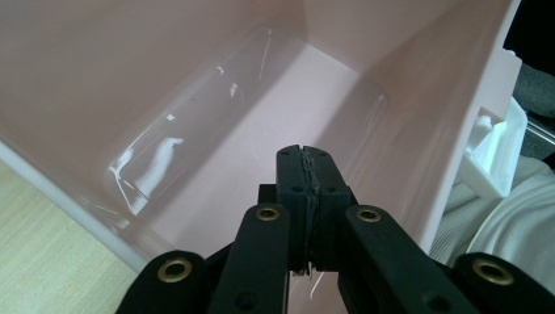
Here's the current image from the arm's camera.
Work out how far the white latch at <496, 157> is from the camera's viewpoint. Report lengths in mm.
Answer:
114
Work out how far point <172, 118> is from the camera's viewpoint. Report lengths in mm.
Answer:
212
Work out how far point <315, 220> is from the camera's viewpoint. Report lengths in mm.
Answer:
83
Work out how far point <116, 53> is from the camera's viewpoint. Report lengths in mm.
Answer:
156
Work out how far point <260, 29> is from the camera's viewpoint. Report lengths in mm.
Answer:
261
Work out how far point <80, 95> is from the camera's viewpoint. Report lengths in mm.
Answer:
150
